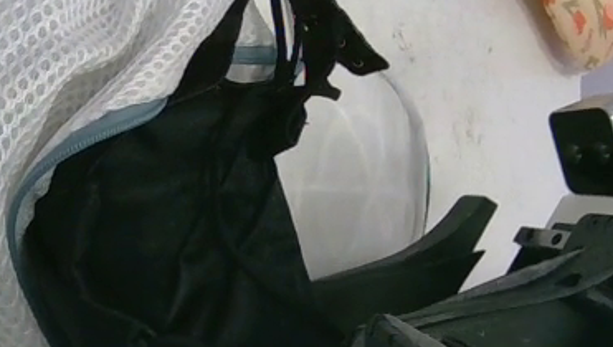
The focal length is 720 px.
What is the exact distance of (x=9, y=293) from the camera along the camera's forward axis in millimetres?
178

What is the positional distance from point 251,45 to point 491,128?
34.2 cm

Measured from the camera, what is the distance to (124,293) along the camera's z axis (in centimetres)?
20.0

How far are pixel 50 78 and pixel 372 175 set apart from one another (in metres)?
0.271

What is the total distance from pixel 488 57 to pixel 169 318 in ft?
1.349

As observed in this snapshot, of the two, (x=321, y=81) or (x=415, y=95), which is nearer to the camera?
(x=321, y=81)

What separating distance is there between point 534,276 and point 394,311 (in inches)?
3.32

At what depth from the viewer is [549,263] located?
0.928 feet

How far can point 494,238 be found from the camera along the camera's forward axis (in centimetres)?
57.6

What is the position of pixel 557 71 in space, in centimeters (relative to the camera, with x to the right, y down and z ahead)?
(21.8, -8.8, 69.6)

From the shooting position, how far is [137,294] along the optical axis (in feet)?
0.678

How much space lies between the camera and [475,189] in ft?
1.794

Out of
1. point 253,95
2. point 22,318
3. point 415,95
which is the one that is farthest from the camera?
point 415,95

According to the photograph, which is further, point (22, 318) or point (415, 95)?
point (415, 95)

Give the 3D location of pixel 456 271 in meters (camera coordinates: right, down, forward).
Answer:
(0.071, 0.048, 0.362)

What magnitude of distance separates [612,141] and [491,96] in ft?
0.833

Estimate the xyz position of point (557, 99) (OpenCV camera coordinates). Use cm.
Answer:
(22.0, -6.3, 69.9)

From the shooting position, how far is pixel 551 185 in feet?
2.232

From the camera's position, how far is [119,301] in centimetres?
19.7

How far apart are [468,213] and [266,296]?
5.77 inches

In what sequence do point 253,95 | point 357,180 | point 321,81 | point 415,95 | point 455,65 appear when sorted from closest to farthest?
point 253,95
point 321,81
point 357,180
point 415,95
point 455,65

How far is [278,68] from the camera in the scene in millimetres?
275

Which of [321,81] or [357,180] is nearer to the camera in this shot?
[321,81]
